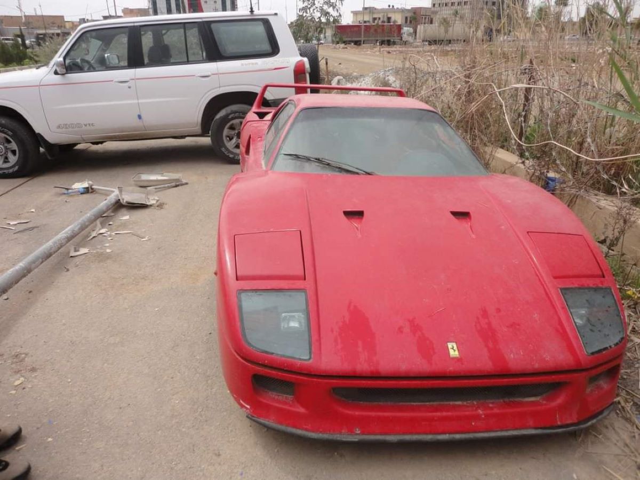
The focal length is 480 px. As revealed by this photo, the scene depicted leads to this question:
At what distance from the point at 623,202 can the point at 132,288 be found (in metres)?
3.43

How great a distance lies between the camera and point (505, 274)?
1.99 meters

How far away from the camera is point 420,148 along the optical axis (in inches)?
115

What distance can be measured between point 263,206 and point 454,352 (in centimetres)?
113

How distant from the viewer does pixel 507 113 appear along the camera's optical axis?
5059mm

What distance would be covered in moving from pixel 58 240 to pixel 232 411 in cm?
225

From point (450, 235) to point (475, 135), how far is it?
3.51 m

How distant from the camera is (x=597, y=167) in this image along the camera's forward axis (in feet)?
11.9

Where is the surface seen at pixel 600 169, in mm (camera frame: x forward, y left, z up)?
(3592, -2117, 534)

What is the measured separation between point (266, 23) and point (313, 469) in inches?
225

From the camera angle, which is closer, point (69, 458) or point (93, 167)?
point (69, 458)

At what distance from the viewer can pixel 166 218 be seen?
4.49 meters

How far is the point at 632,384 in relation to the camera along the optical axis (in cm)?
230

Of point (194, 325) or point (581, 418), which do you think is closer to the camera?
point (581, 418)

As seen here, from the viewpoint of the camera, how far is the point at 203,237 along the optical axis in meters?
4.05

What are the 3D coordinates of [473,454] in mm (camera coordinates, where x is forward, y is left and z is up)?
(1896, -613, -854)

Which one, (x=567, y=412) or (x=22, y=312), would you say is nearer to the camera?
(x=567, y=412)

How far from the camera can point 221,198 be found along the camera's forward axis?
201 inches

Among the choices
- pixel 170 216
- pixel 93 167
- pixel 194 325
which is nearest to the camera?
pixel 194 325

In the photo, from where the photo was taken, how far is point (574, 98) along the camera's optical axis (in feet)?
13.1

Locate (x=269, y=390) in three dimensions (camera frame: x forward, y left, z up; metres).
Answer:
(1.81, 0.19, -0.57)

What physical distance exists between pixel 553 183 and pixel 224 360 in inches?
125

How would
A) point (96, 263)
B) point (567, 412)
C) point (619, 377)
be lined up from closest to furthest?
point (567, 412) < point (619, 377) < point (96, 263)
